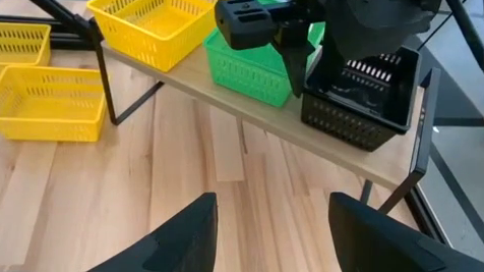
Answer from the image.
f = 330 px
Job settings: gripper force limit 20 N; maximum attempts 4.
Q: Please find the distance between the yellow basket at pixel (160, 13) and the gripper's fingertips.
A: approximately 44.3 cm
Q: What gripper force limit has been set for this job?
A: 20 N
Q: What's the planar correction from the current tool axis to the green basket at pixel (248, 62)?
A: left by 0.8 cm, up by 1.9 cm
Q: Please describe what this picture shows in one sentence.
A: The picture shows a wooden work surface with a raised wooden shelf holding plastic baskets, viewed from a wrist or hand-held camera, with a black robotic gripper over one of the baskets and dark gripper fingers at the bottom edge.
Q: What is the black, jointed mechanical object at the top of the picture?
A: A robotic gripper
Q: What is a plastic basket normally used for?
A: It is normally used for holding and organising small items.
